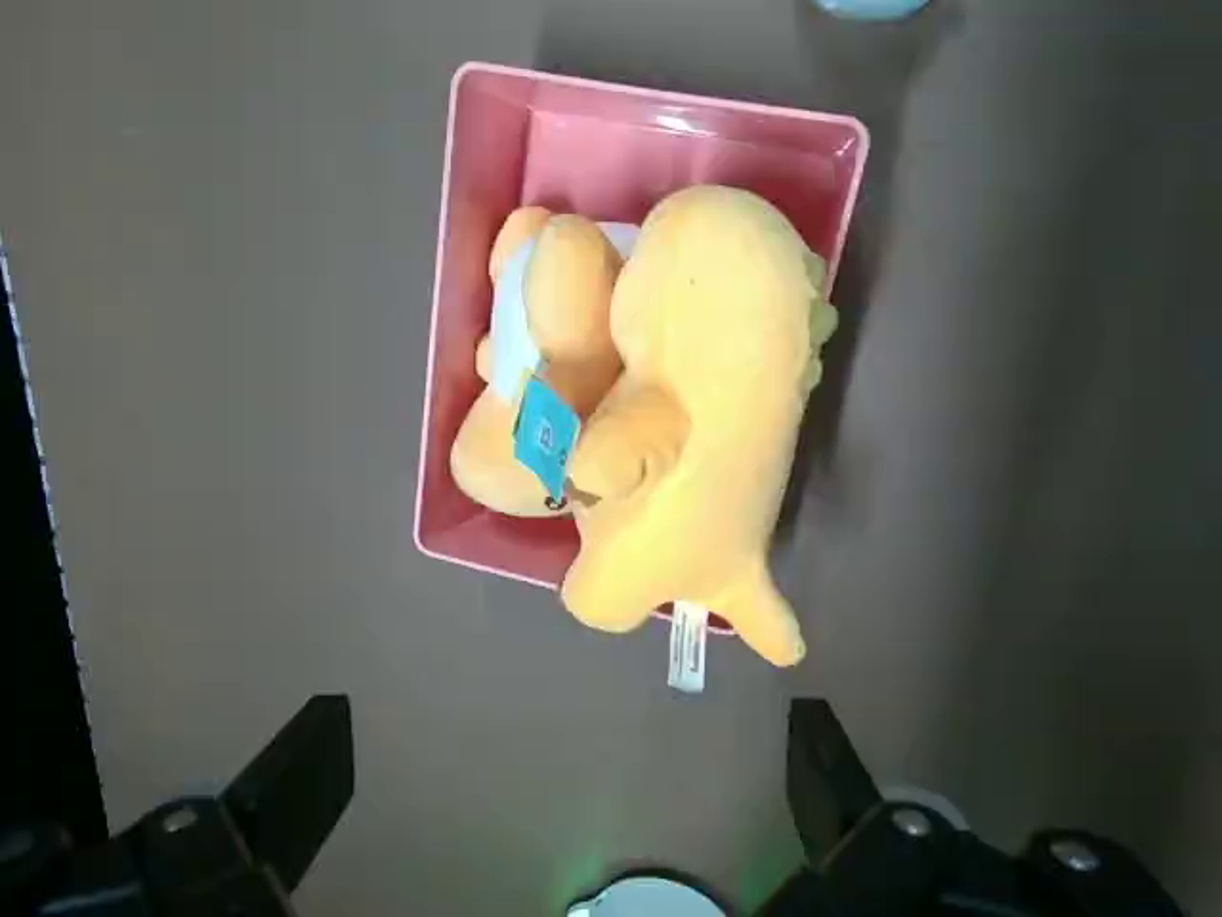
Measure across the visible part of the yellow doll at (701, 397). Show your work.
True span ~ 22.4 cm
Opposite edges: (683, 599), (721, 188)
Span in the image = sqrt((721 - 683)**2 + (599 - 188)**2) = 413 px
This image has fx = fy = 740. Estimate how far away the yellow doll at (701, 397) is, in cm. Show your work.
Depth = focal length * true span / span in the image = 740 * 22.4 / 413 = 40.1 cm
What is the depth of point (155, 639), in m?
0.756
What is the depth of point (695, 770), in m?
0.648
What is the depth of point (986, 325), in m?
0.495
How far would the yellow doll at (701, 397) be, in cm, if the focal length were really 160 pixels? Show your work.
Depth = focal length * true span / span in the image = 160 * 22.4 / 413 = 8.7 cm
